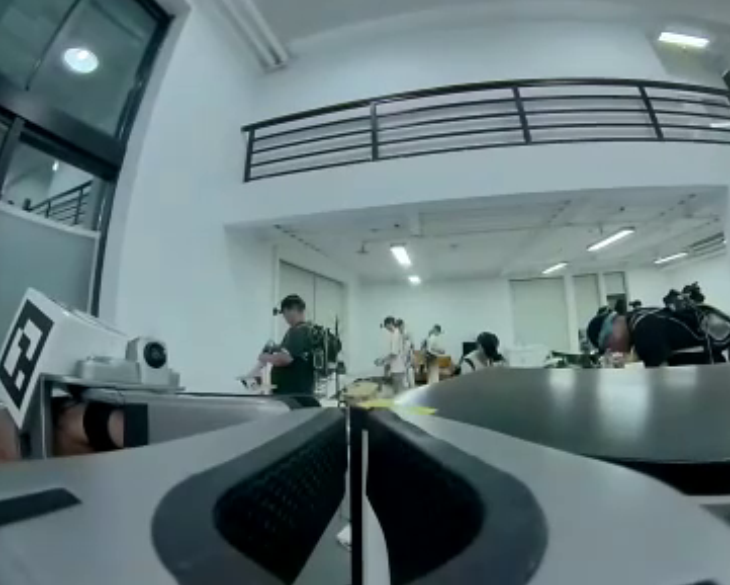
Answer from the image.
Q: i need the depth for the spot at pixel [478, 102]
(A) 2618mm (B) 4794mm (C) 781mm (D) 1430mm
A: A
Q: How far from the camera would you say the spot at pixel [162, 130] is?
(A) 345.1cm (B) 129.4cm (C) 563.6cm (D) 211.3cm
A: D
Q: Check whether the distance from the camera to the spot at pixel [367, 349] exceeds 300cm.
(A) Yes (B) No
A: A
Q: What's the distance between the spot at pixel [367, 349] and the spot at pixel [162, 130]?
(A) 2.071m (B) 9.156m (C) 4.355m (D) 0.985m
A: C
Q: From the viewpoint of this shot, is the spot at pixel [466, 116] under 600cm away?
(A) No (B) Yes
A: B
